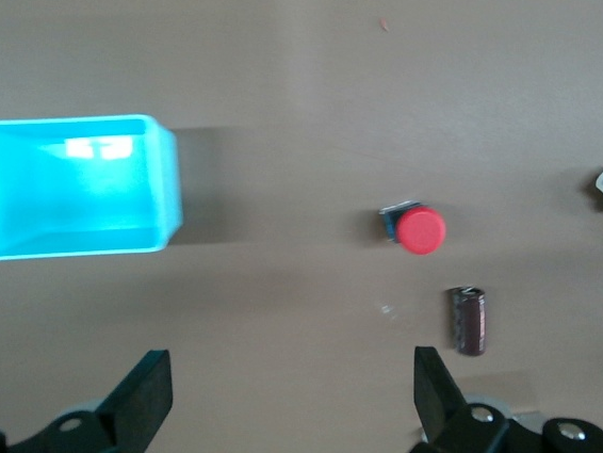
Because of the button located at x=418, y=229, which side of the frame is the risky lane, right or left?
=> Right
If you faced the camera, which of your ears, right or left, would be nearer to the button located at x=418, y=229?
=> Left
The box located at x=71, y=187 gets reached by a sideways scan starting at the image centre if the scan goes which way, right or left?
=> Left
